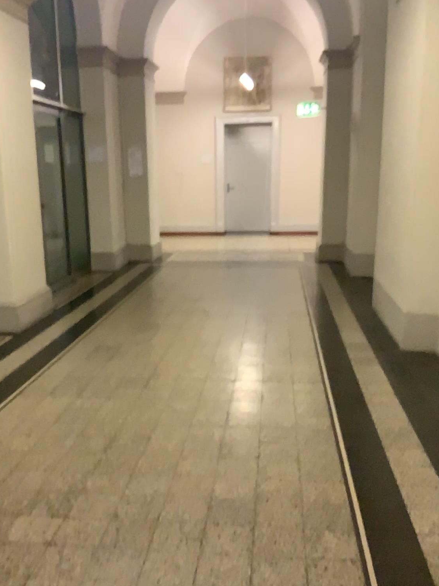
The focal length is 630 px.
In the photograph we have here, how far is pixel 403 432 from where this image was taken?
3443 mm

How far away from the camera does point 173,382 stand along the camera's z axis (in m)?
4.28

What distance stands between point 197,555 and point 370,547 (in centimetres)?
66

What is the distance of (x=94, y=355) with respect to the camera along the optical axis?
16.0ft

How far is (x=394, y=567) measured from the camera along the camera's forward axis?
227 cm

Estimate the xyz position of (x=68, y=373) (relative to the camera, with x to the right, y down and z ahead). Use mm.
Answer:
(-1085, 580, 4473)

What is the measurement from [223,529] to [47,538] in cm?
71

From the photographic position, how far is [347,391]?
4.09m

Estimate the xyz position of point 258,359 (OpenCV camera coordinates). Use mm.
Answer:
(297, 500, 4745)

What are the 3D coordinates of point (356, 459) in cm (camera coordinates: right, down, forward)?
(69, 84, 316)

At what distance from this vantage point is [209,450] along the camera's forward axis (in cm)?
326

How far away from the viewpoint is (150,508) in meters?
2.69

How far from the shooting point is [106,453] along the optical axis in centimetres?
323

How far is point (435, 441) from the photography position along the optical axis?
331cm
